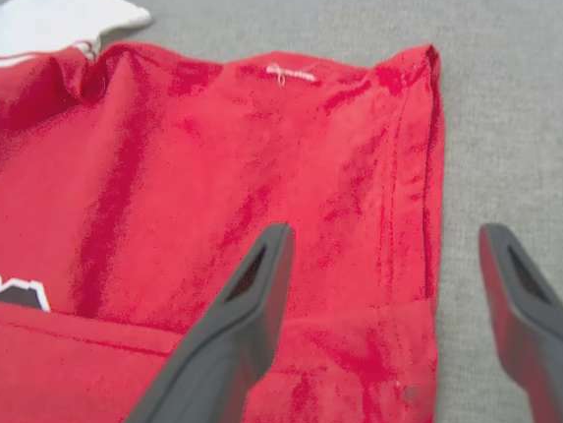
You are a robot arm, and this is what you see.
Operator: Along the viewing direction, how far away is the spot at column 365, row 270?
Robot: approximately 7.1 inches
Operator: Can you measure the spot at column 3, row 300 to the spot at column 365, row 270?
Robot: approximately 5.7 inches
Operator: Please report the distance between the lens and the spot at column 415, row 216.
Robot: approximately 7.3 inches
Operator: Estimate depth: the spot at column 542, row 298.
Robot: approximately 3.1 inches
Operator: Estimate how far from the lens the spot at column 487, row 179 is.
Robot: approximately 7.5 inches
Operator: How far into the scene is the spot at column 33, row 5, counting from the camera?
Robot: approximately 15.4 inches
Operator: Estimate how far from the lens the spot at column 43, row 262 is.
Robot: approximately 8.7 inches
